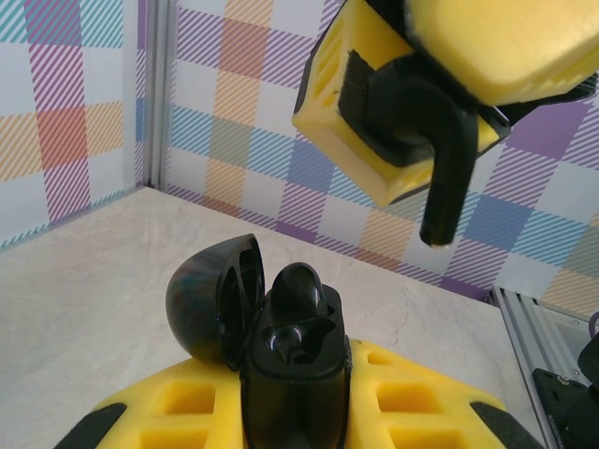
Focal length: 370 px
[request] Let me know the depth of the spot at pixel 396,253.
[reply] 730 millimeters
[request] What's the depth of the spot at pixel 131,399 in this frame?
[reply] 61 millimeters
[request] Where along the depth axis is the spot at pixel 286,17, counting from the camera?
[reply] 628 millimeters
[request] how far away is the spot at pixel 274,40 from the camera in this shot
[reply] 648 millimeters
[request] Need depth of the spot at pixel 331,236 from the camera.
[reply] 757 millimeters
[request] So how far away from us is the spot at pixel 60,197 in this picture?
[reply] 599 millimeters
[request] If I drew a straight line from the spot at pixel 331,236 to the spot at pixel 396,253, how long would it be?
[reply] 133 millimeters
